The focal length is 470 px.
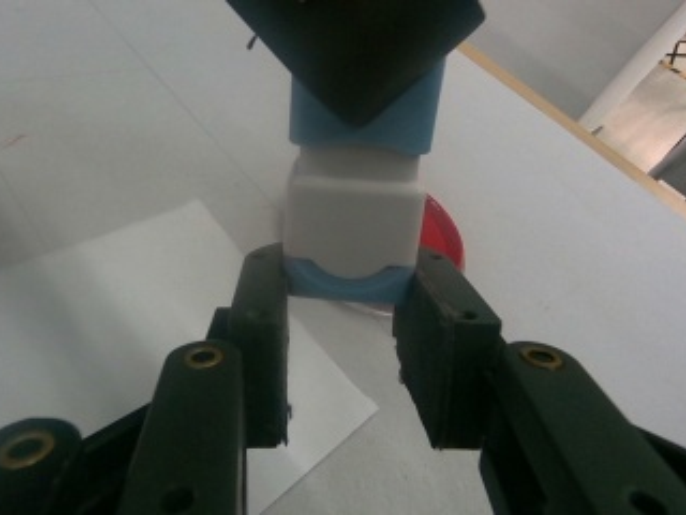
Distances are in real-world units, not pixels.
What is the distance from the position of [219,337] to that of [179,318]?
0.293 ft

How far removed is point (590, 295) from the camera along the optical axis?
25.6 centimetres

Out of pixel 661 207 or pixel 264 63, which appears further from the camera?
pixel 661 207

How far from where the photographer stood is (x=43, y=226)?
0.507ft

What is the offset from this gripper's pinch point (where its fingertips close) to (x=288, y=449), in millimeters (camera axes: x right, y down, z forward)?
(-15, 52, 27)

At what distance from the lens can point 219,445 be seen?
50mm

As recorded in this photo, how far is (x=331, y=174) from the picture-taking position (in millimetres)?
71

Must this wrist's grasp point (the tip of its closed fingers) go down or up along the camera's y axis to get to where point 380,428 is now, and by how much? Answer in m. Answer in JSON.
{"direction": "down", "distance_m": 0.051}

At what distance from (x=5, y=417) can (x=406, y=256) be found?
114mm

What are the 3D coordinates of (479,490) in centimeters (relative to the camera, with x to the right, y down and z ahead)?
(4.4, 7.7, 15.7)

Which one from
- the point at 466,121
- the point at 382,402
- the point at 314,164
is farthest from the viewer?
the point at 466,121

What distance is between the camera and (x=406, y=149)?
0.069 metres

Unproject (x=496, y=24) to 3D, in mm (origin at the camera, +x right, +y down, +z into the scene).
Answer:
(496, -760, 1564)

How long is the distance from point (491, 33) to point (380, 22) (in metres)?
1.745

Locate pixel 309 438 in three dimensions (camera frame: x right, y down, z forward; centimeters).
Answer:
(-1.1, 5.7, 14.5)

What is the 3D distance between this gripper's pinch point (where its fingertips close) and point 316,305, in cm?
6.9

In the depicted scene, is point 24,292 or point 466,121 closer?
point 24,292

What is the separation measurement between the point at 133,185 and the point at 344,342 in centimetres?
10.5

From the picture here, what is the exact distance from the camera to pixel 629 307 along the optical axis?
0.262 m

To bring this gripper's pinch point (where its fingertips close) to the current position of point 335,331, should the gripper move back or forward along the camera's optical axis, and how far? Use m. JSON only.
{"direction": "forward", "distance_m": 0.063}

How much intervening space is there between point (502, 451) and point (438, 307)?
0.073 ft

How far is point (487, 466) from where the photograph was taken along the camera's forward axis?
0.242 ft

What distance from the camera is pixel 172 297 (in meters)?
0.157

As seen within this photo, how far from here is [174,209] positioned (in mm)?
183

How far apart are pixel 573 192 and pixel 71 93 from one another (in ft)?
1.000

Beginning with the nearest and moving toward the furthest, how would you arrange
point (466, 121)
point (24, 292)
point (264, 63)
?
point (24, 292)
point (264, 63)
point (466, 121)
